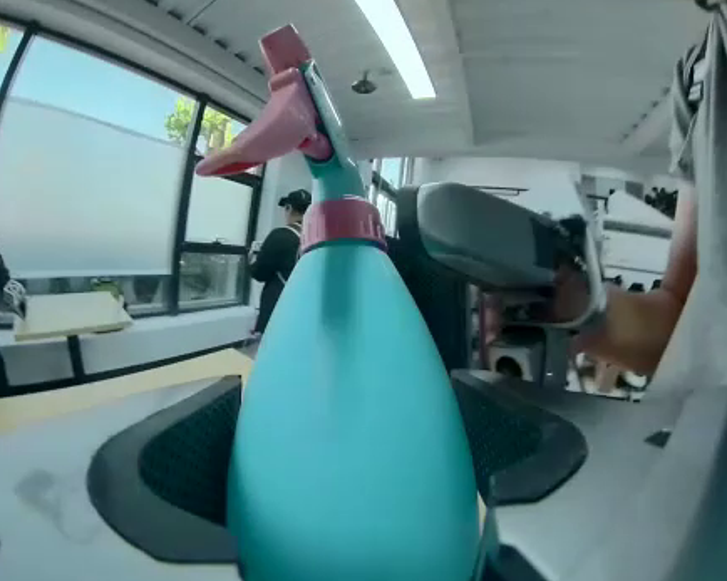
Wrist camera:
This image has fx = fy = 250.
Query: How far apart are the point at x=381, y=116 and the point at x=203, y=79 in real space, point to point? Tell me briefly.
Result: approx 6.5ft
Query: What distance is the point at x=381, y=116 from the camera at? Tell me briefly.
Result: Close to 8.4ft.
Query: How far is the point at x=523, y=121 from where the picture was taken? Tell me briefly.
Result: Depth: 7.0ft.
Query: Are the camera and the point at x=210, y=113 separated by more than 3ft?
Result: yes
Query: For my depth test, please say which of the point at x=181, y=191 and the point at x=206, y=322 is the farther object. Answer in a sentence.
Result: The point at x=206, y=322 lies farther out.
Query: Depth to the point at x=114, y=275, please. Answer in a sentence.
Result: I'd estimate 5.2ft.
